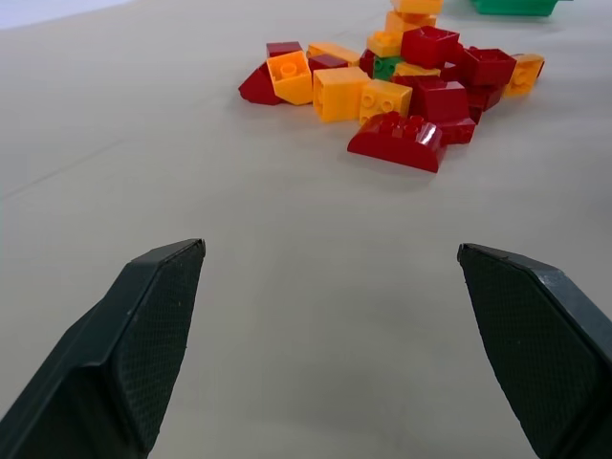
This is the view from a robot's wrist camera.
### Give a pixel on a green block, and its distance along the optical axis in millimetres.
column 387, row 67, 303 mm

